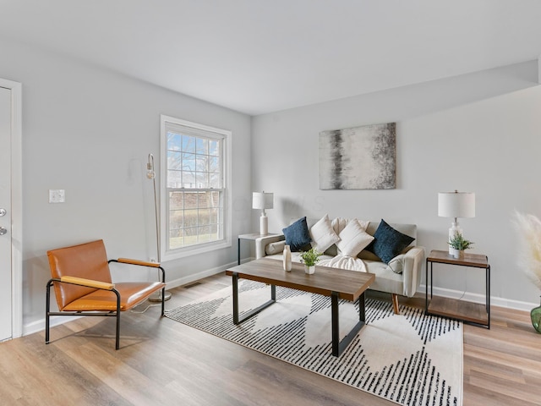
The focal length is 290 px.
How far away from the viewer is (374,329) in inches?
107

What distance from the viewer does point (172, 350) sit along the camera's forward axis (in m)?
2.37

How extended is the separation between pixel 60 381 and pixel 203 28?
2.79m

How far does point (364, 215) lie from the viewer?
4.06m

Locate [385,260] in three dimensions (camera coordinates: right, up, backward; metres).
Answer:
(1.31, -0.65, -3.34)

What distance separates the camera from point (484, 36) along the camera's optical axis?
256 centimetres

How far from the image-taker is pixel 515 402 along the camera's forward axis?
1.76 m

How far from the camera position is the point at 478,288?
3.32 meters

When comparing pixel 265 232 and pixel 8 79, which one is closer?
pixel 8 79

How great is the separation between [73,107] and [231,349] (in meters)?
2.76

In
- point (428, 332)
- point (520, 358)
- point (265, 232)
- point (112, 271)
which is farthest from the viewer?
point (265, 232)

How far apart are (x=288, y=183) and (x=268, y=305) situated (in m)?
2.12

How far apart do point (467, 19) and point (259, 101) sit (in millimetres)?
2613

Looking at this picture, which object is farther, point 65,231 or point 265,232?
point 265,232

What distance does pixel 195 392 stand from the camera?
1.88m

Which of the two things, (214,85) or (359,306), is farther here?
(214,85)

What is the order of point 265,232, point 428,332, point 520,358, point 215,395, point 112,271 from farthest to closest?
point 265,232 → point 112,271 → point 428,332 → point 520,358 → point 215,395

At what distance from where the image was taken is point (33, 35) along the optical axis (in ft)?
8.17

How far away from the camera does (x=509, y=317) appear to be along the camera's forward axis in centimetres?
293

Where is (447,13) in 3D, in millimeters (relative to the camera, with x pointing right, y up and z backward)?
(1334, 1430, -2211)

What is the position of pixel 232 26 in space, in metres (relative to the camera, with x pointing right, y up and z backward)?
(-0.31, 1.42, -2.36)

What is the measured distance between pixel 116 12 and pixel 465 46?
3011mm

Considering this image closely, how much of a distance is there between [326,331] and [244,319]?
2.64 ft
